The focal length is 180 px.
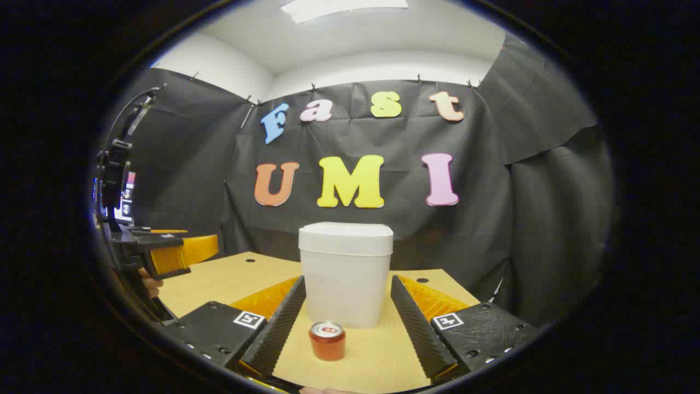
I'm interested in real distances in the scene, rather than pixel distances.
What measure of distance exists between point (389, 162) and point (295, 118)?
2.491ft

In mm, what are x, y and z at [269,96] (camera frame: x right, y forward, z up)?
(-855, 1322, 1254)

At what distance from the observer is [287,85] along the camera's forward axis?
1259 millimetres

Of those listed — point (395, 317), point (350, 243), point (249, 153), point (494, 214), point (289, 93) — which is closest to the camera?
point (350, 243)

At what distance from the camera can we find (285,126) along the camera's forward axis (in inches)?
41.26

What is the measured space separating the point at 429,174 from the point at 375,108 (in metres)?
0.571

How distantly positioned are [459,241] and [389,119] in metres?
0.850

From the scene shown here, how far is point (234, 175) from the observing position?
101.7 centimetres

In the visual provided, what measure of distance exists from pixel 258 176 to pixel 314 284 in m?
0.950

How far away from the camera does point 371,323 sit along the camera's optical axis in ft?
1.047

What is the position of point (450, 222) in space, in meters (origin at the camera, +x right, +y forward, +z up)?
(0.473, 0.745, -0.106)

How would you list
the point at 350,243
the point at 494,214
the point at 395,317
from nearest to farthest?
the point at 350,243 → the point at 395,317 → the point at 494,214

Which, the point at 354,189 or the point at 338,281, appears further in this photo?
the point at 354,189

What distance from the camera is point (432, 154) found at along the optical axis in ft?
2.608

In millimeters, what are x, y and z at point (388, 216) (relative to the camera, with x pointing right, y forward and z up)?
(172, 832, -77)

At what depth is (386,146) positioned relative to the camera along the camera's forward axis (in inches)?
34.73

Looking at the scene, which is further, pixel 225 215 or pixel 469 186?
pixel 225 215

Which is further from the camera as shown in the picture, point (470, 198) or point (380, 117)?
point (380, 117)

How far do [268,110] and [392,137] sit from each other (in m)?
1.035

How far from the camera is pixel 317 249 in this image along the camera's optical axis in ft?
1.082

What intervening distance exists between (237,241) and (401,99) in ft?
4.997

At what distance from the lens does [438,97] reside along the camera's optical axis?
2.625 feet

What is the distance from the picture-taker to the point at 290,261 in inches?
34.22
